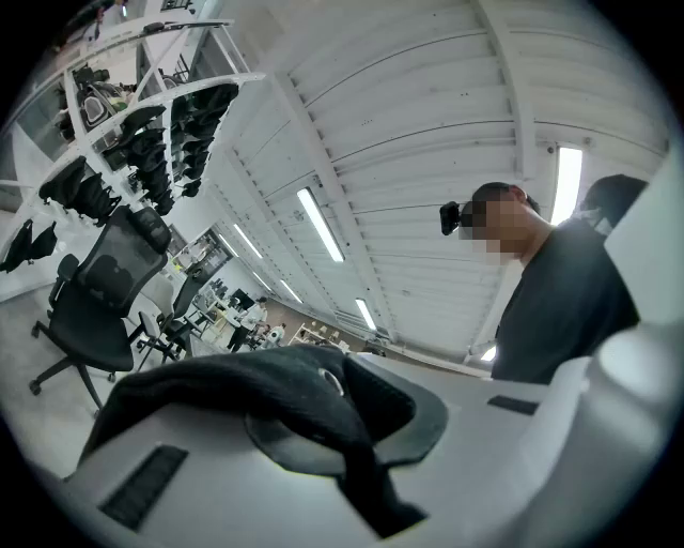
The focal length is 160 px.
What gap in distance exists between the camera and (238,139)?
2.14 m

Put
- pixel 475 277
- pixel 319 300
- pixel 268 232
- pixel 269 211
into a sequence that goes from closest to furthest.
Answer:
pixel 475 277 → pixel 269 211 → pixel 268 232 → pixel 319 300

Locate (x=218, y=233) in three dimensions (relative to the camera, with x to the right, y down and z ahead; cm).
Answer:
(-470.2, -157.1, 523.9)

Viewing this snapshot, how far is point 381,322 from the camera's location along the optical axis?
4011 mm

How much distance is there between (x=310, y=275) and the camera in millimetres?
4322

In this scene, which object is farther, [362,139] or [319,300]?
[319,300]

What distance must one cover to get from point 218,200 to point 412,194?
5194mm

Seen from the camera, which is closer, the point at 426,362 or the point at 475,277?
the point at 475,277

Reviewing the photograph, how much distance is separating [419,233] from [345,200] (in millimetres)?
1066

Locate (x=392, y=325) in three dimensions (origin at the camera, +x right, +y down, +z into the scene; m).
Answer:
(1.349, 1.344, 4.034)

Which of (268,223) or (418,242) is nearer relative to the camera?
(418,242)

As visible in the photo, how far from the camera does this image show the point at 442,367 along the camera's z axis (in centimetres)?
342.3

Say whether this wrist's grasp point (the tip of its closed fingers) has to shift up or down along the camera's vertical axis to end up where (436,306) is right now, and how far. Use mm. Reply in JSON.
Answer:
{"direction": "down", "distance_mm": 533}

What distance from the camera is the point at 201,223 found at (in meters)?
4.50

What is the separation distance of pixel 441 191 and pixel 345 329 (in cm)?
460.9

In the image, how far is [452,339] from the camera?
3.10m

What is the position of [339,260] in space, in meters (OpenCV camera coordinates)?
(-0.032, -0.225, 2.547)

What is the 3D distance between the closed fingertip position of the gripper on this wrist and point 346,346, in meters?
4.88

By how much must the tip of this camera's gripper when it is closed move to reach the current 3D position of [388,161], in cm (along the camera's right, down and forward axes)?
(48.5, -124.4, 134.5)

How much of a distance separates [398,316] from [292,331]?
3662mm

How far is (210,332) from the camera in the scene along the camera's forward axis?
9.975 ft

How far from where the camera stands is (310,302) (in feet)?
19.96

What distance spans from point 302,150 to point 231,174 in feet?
8.05

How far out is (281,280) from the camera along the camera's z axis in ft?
17.79

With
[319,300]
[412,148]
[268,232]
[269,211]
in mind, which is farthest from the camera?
[319,300]

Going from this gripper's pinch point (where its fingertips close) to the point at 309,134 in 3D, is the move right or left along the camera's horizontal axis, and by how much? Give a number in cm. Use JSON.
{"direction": "left", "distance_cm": 37.2}

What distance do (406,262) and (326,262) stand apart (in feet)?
5.91
